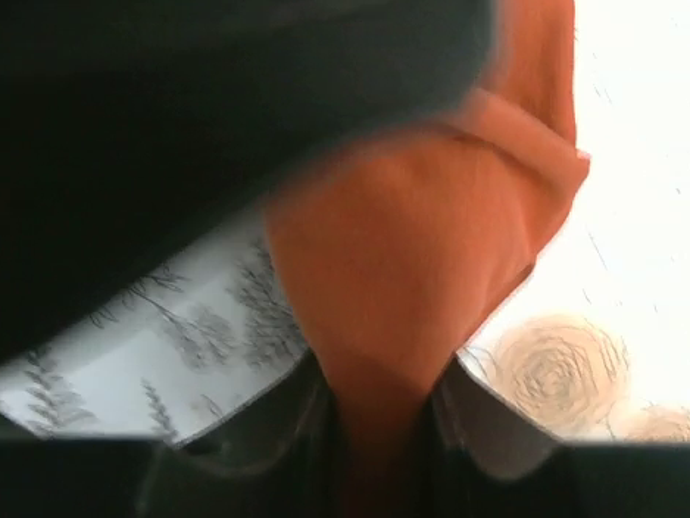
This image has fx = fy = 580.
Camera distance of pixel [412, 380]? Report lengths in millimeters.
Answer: Roughly 111 millimeters from the viewpoint.
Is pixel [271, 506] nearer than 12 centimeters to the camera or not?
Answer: yes
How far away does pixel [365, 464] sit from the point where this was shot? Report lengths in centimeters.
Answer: Estimated at 11.0 centimeters.
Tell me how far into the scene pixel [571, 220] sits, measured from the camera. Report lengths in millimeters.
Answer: Its depth is about 147 millimeters.
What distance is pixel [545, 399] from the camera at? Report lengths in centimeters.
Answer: It's 16.1 centimeters away.
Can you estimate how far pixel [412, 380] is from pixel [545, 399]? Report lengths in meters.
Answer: Looks like 0.069 meters.
